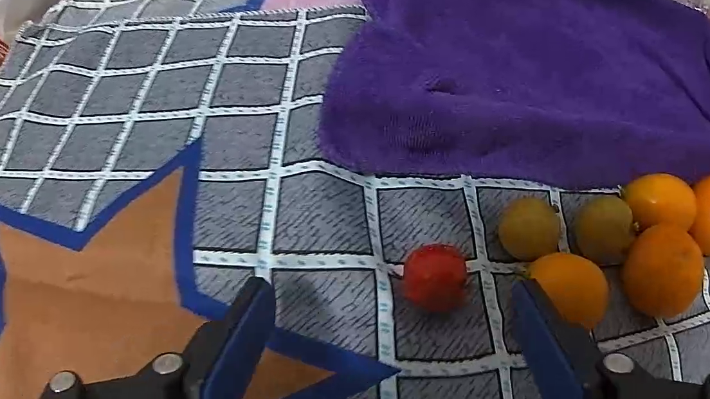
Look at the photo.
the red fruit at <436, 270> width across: 21mm
